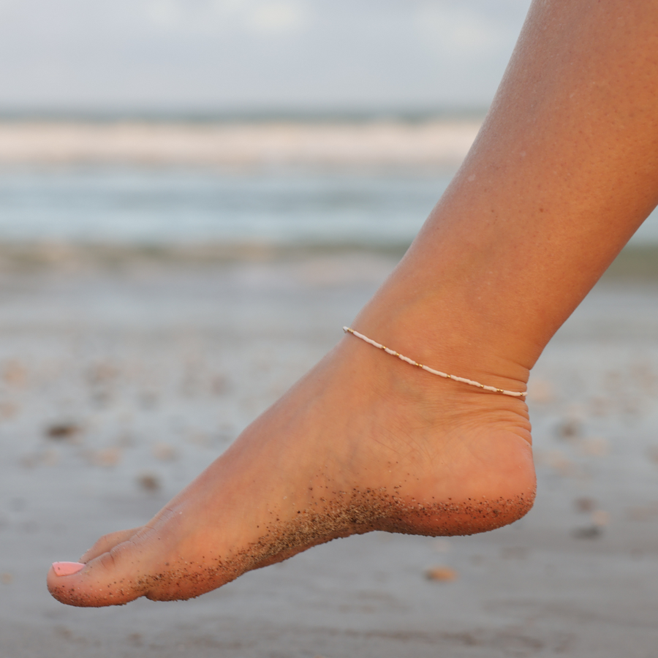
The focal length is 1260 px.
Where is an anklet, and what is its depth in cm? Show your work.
Pixel: (430, 369)
Endpoints: (343, 330), (523, 397)
Size in the image = sqrt((523 - 343)^2 + (397 - 330)^2) = 192 px
Physical size: about 9.0 cm
Distance = focal length * physical size / size in the image = 1260 * 9.0 / 192 = 59.1 cm
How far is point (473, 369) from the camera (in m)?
0.57
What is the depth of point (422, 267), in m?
0.57
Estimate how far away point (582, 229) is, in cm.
52.3
